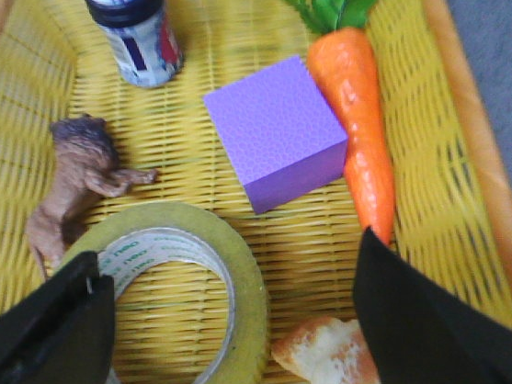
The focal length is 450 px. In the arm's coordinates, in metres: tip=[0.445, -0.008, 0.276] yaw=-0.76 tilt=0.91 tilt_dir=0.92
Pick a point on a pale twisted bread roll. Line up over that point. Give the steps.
Pale twisted bread roll: at (325, 351)
Where the gripper would land: (264, 344)
Offset right in the image ≈ 0.027 m
Offset up in the image ≈ -0.002 m
Image right, in the arm's axes = (cos(yaw), sin(yaw)) = (cos(-0.76), sin(-0.76)) = (0.725, -0.689)
Image up, in the arm's axes = (-sin(yaw), cos(yaw)) = (0.689, 0.725)
Move = offset right × image right + offset up × image up = 0.027 × (0.725, -0.689) + (-0.002) × (0.689, 0.725) = (0.018, -0.020) m
New position = tip + move = (0.445, -0.008) + (0.018, -0.020) = (0.463, -0.028) m
Length of the move = √(0.018² + (-0.020)²) = 0.027 m
Lined up before moving (within 0.02 m)? 0.027 ≥ 0.02, so no
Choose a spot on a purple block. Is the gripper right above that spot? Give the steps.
Purple block: at (282, 135)
Where the gripper would land: (264, 344)
Offset right in the image ≈ 0.017 m
Offset up in the image ≈ 0.098 m
Image right, in the arm's axes = (cos(yaw), sin(yaw)) = (cos(-0.76), sin(-0.76)) = (0.725, -0.689)
Image up, in the arm's axes = (-sin(yaw), cos(yaw)) = (0.689, 0.725)
Move = offset right × image right + offset up × image up = 0.017 × (0.725, -0.689) + 0.098 × (0.689, 0.725) = (0.080, 0.059) m
New position = tip + move = (0.445, -0.008) + (0.080, 0.059) = (0.525, 0.051) m
Length of the move = √(0.080² + 0.059²) = 0.099 m
Lined up (within 0.02 m)? 0.099 ≥ 0.02, so no
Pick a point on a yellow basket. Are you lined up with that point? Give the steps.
Yellow basket: at (41, 66)
Where the gripper would land: (264, 344)
Offset right in the image ≈ -0.146 m
Offset up in the image ≈ 0.188 m
Image right, in the arm's axes = (cos(yaw), sin(yaw)) = (cos(-0.76), sin(-0.76)) = (0.725, -0.689)
Image up, in the arm's axes = (-sin(yaw), cos(yaw)) = (0.689, 0.725)
Move = offset right × image right + offset up × image up = -0.146 × (0.725, -0.689) + 0.188 × (0.689, 0.725) = (0.024, 0.237) m
New position = tip + move = (0.445, -0.008) + (0.024, 0.237) = (0.469, 0.229) m
Length of the move = √(0.024² + 0.237²) = 0.238 m
Lined up (within 0.02 m)? 0.238 ≥ 0.02, so no
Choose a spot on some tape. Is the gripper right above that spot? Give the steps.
Tape: at (143, 236)
Where the gripper would land: (264, 344)
Offset right in the image ≈ -0.059 m
Offset up in the image ≈ 0.055 m
Image right, in the arm's axes = (cos(yaw), sin(yaw)) = (cos(-0.76), sin(-0.76)) = (0.725, -0.689)
Image up, in the arm's axes = (-sin(yaw), cos(yaw)) = (0.689, 0.725)
Move = offset right × image right + offset up × image up = -0.059 × (0.725, -0.689) + 0.055 × (0.689, 0.725) = (-0.005, 0.081) m
New position = tip + move = (0.445, -0.008) + (-0.005, 0.081) = (0.440, 0.073) m
Length of the move = √((-0.005)² + 0.081²) = 0.081 m
Lined up (within 0.02 m)? 0.081 ≥ 0.02, so no
